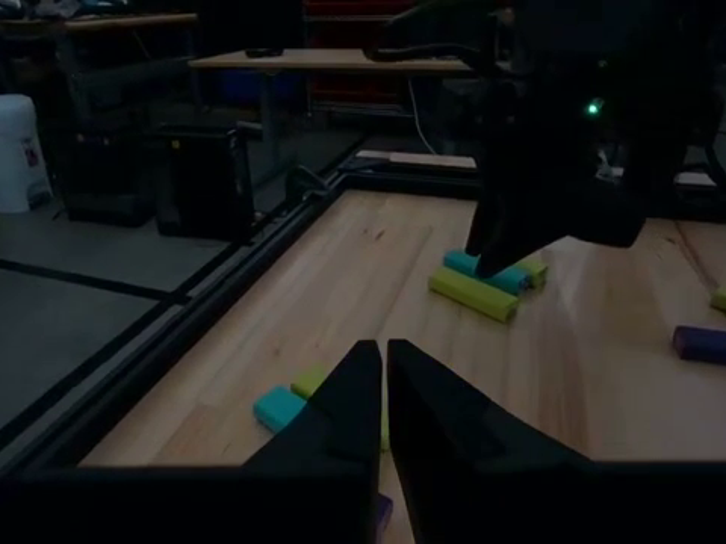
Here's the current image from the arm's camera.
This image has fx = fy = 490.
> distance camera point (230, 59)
Point (230, 59) sits about 299.7 centimeters away.
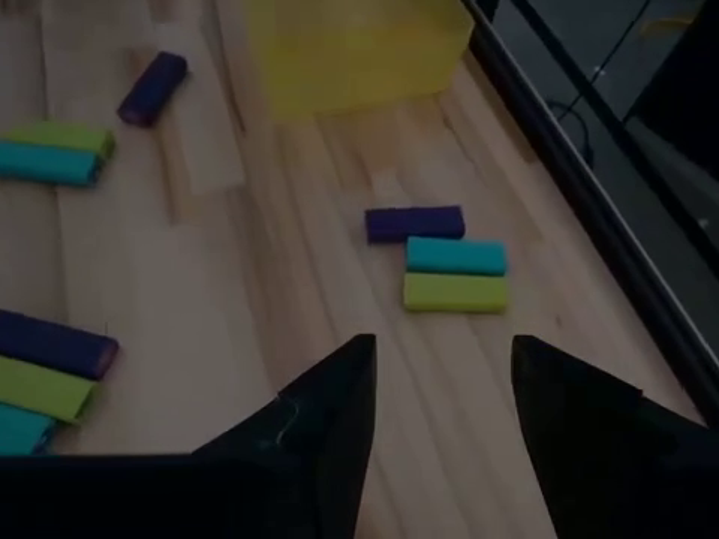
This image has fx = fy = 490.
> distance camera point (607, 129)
Point (607, 129) sits about 162.9 centimeters away.
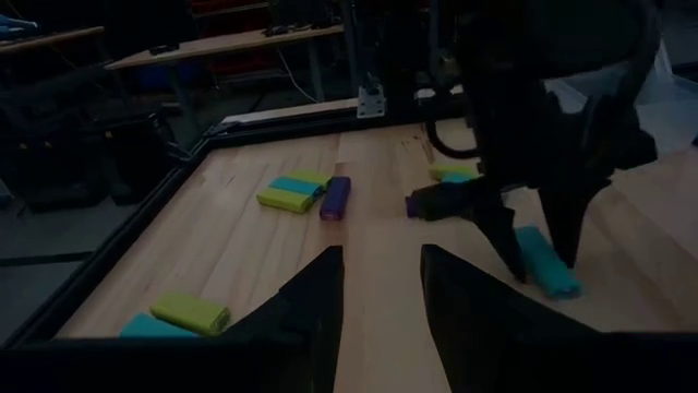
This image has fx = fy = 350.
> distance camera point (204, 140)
Point (204, 140) sits about 66.7 centimeters away.
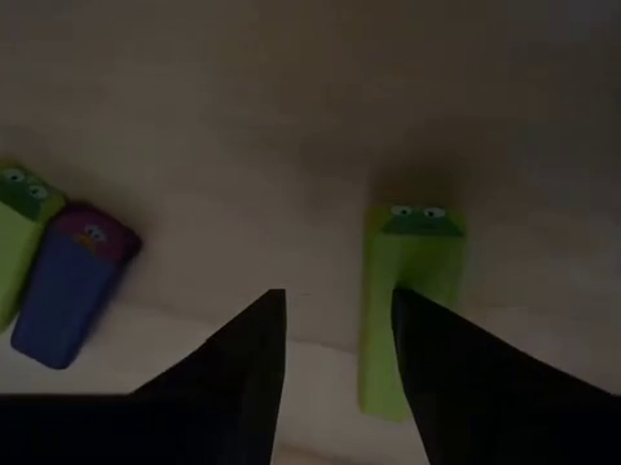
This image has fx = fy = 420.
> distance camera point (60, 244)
Point (60, 244) sits about 12.1 centimeters away.
